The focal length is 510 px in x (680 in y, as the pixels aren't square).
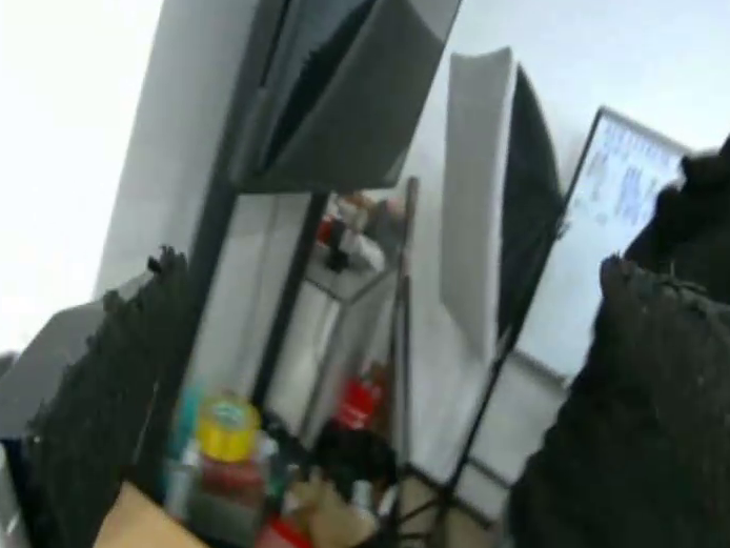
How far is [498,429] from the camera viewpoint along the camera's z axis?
266.2cm

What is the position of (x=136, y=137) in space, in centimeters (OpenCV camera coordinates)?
(-32.2, -14.5, 71.3)

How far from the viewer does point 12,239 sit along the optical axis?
0.76 metres

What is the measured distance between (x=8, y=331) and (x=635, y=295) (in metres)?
0.91

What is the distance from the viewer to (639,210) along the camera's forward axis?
223.9 centimetres

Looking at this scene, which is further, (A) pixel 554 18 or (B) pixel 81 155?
(A) pixel 554 18

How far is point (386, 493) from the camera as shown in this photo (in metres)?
2.18

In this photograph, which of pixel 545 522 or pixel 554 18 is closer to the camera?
pixel 545 522

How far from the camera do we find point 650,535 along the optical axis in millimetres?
730

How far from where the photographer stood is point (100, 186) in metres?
0.71

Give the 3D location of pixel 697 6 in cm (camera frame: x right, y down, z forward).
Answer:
(144.8, -87.3, 222.5)

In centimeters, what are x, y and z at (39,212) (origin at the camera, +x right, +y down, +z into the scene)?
(-48.3, -6.8, 74.5)

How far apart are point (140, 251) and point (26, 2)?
0.31 m

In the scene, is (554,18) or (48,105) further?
(554,18)

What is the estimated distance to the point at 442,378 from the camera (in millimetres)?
2630

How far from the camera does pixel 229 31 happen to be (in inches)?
31.14

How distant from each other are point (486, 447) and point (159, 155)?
7.502 ft

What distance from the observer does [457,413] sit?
2626 millimetres

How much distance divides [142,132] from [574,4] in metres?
2.20

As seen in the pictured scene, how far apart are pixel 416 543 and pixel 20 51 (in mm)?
2068

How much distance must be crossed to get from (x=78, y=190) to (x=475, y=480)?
2.39 meters
